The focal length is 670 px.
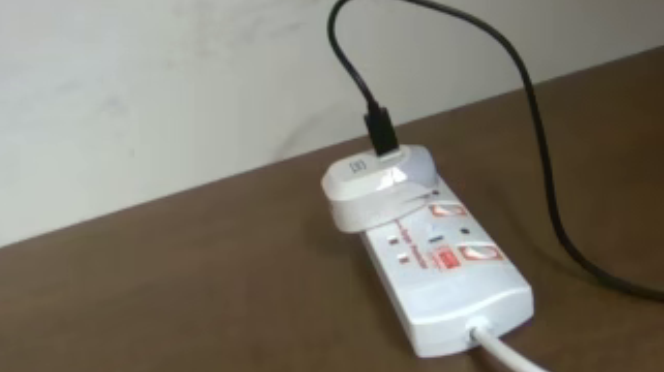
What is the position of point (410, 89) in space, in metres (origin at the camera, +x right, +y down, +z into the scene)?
(0.068, -0.086, 0.641)

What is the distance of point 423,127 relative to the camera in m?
0.63

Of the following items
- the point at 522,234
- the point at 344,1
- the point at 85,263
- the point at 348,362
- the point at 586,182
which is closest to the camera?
the point at 348,362

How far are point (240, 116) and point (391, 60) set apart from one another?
14.3 centimetres

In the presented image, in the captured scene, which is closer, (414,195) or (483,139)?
(414,195)

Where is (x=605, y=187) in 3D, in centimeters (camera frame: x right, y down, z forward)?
(17.6, 0.2, 47.4)

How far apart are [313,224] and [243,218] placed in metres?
0.07

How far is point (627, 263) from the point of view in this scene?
1.304ft

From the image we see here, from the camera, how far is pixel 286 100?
2.038 feet

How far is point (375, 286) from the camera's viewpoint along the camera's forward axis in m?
0.43

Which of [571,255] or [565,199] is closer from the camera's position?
[571,255]

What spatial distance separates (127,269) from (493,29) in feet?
1.23

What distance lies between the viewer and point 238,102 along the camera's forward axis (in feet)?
2.01

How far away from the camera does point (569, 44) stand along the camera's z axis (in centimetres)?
65.1

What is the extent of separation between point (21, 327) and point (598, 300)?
39.0cm

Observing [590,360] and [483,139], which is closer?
[590,360]

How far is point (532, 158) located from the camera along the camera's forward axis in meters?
0.53

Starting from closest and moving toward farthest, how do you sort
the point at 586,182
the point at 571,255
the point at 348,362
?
the point at 348,362 < the point at 571,255 < the point at 586,182

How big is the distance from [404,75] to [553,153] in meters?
0.16

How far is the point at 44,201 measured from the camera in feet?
2.01

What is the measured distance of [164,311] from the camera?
1.491ft

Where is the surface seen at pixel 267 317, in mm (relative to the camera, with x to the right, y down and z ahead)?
(-41, 84, 423)

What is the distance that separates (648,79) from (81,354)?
1.648ft
